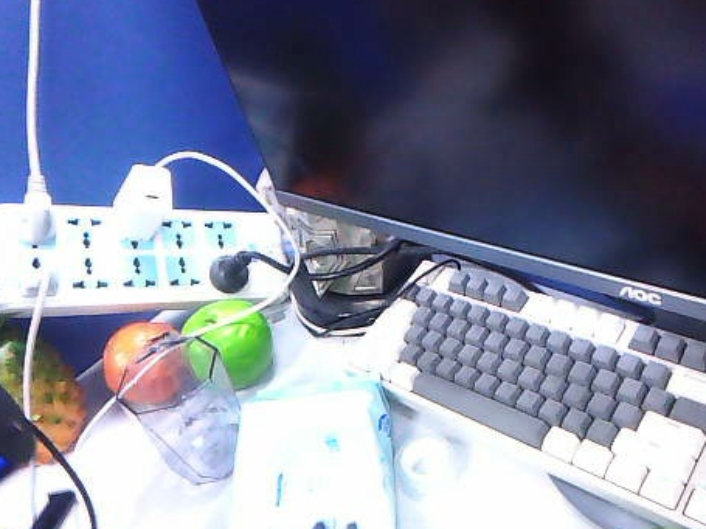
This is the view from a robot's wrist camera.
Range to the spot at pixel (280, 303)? 75.1 centimeters.
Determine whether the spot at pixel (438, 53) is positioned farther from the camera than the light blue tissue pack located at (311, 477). No.
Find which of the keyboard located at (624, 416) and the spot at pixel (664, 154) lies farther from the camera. The keyboard located at (624, 416).
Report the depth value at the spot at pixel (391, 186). 47.1 centimeters.
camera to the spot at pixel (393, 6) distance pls 36.2 centimeters.
